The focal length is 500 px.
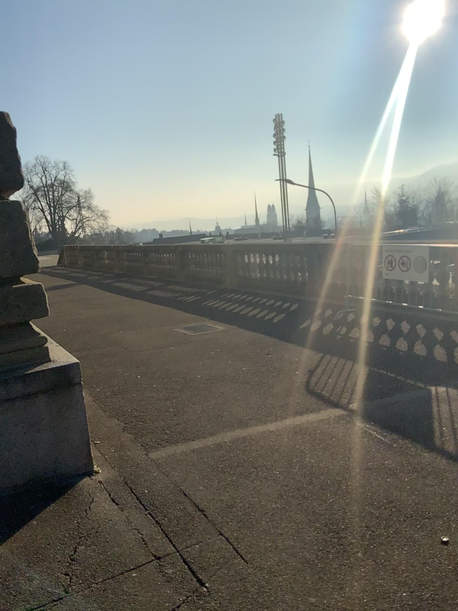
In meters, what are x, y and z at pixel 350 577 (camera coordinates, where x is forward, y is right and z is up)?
(2.14, 0.52, -1.19)

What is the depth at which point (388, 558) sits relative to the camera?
224cm

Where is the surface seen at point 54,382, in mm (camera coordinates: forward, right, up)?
(3016, -1038, -498)

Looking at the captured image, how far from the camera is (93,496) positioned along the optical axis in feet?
9.47

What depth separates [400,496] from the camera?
272cm

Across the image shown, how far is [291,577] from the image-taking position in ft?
7.05

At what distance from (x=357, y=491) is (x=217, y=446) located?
1015 millimetres

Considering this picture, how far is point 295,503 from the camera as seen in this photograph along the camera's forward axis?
2695 mm

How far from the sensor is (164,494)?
2.85 meters

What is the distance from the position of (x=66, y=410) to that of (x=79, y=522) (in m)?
0.69

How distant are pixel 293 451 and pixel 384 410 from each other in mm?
1089

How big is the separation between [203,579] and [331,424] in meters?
1.75

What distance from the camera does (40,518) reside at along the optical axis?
106 inches

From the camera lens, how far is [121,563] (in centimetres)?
230

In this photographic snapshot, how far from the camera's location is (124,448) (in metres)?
3.46

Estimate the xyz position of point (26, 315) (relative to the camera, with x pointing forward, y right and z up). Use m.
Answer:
(3.03, -1.22, -0.10)
